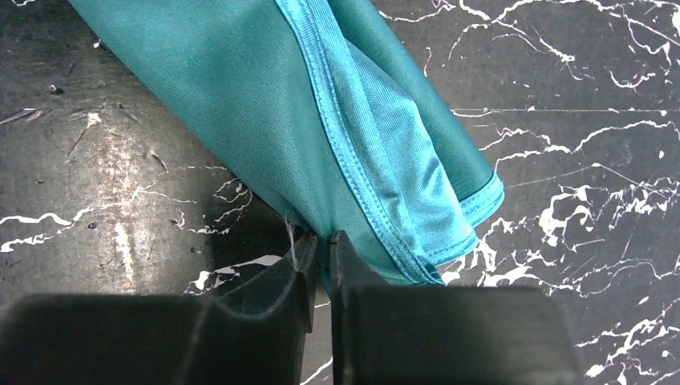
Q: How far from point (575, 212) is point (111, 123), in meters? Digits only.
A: 0.24
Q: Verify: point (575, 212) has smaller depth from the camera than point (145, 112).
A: no
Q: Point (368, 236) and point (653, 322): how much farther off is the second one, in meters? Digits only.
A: 0.11
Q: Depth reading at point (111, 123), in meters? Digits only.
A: 0.12
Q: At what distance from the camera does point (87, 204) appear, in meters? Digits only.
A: 0.12
